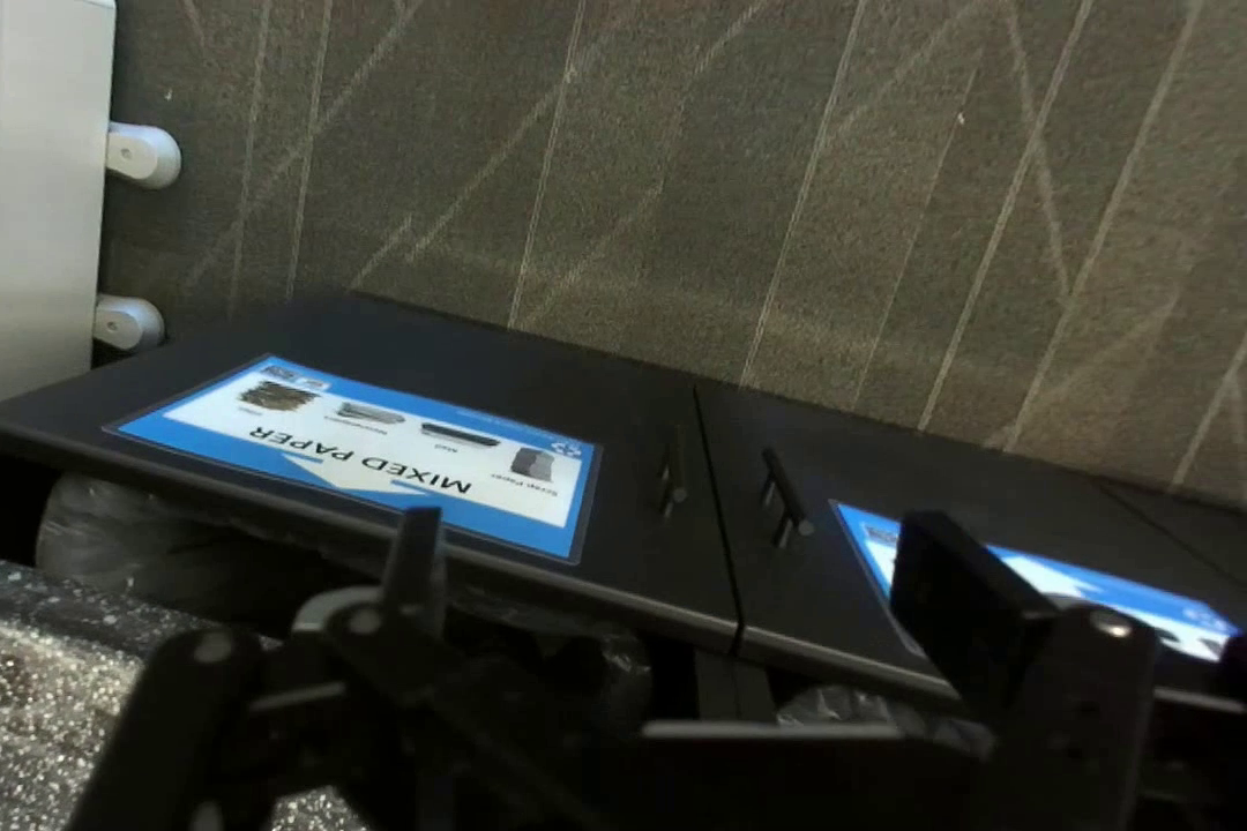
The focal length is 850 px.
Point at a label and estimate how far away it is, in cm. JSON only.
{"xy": [290, 423], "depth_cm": 56.9}
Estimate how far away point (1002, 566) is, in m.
0.13
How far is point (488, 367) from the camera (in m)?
0.85
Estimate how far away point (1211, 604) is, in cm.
64.9
